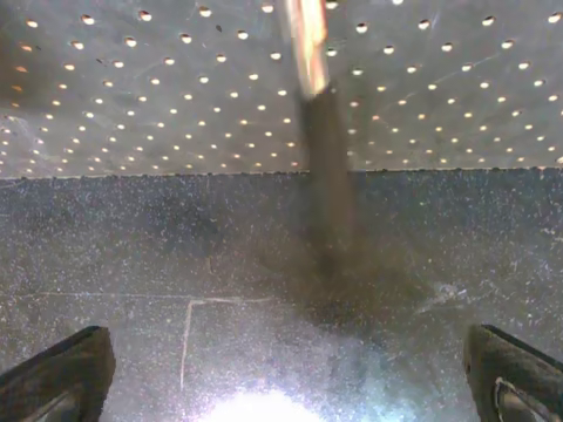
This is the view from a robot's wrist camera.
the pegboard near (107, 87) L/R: Left.
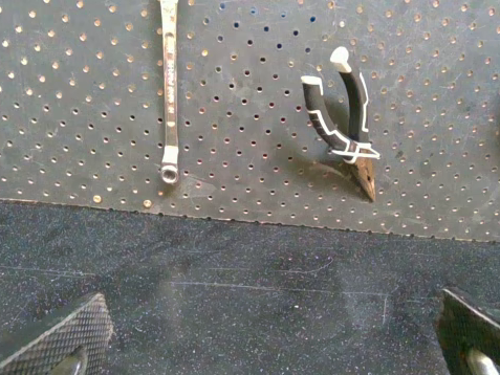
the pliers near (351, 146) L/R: Right.
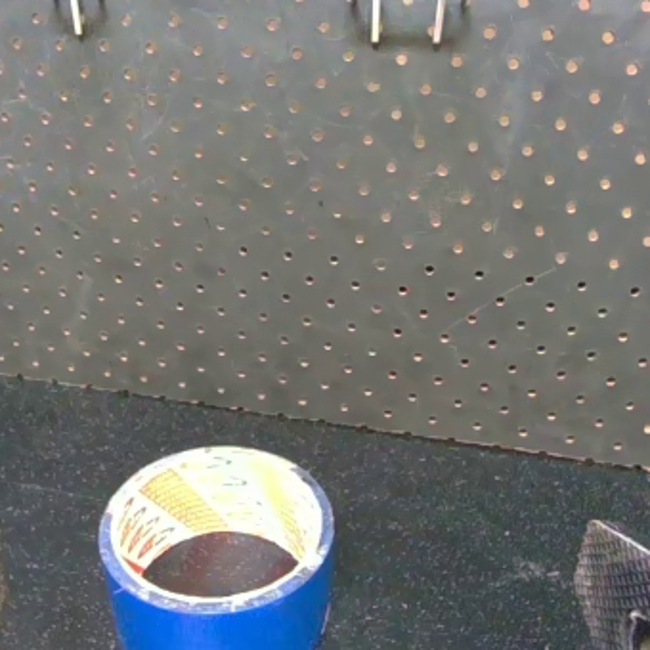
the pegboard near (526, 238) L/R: Right.
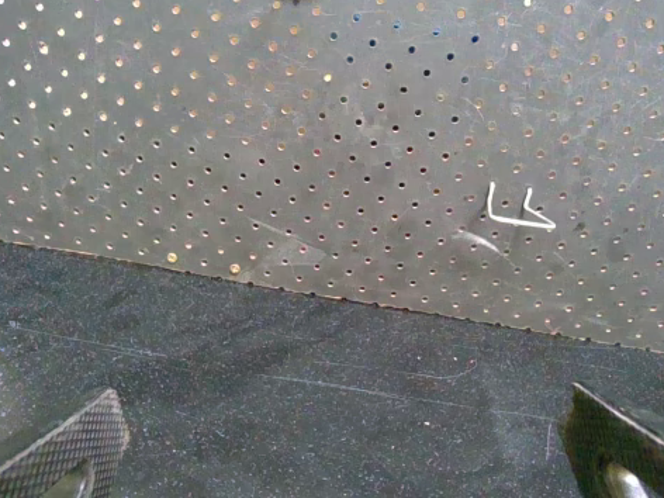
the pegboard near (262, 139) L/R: Left.
